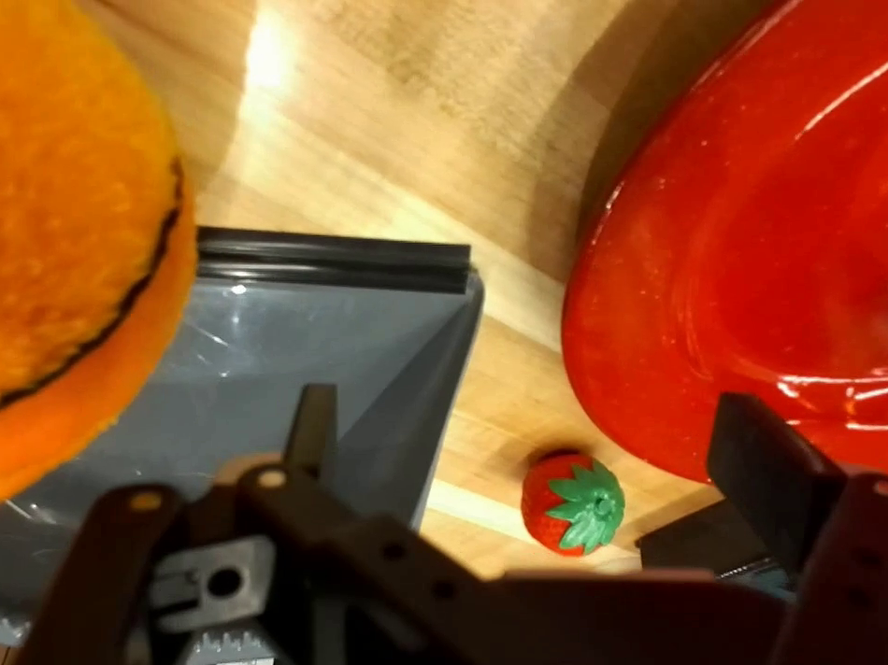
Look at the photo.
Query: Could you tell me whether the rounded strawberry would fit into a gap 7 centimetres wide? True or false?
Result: True.
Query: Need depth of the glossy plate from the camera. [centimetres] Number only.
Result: 20.6
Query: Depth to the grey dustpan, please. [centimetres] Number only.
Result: 24.7
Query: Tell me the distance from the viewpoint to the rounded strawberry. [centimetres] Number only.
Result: 28.3
